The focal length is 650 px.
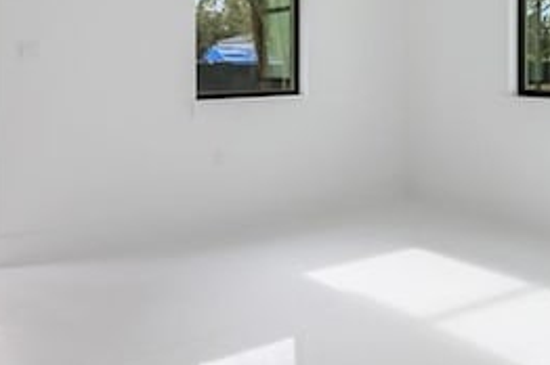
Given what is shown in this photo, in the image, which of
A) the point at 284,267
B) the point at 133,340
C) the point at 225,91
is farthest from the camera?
the point at 225,91

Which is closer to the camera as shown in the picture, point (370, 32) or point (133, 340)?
point (133, 340)

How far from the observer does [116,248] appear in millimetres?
3847

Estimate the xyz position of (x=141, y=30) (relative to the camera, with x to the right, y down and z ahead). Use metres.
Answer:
(-0.79, -0.91, 3.75)

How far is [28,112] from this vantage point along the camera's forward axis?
3.49 m

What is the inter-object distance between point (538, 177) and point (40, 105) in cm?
304

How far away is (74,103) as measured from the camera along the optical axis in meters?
3.62

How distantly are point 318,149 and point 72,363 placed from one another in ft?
8.44

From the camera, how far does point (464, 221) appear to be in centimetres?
448

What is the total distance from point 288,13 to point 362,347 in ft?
8.60

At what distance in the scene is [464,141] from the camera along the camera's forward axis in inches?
181

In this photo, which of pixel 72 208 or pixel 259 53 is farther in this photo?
pixel 259 53

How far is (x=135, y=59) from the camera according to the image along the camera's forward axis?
377cm

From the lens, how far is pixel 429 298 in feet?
10.1

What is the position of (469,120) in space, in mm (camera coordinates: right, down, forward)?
(1358, -447, 4527)

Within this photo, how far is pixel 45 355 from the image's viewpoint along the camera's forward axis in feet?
8.21

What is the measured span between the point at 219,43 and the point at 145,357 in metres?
2.31

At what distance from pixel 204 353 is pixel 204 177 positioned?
1.76 m

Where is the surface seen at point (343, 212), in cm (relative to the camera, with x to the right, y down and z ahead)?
(49, 20, 472)

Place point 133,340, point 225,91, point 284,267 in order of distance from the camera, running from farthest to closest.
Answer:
point 225,91 → point 284,267 → point 133,340

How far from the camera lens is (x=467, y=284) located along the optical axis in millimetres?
3263

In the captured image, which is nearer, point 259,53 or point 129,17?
point 129,17

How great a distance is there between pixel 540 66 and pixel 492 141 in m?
0.59
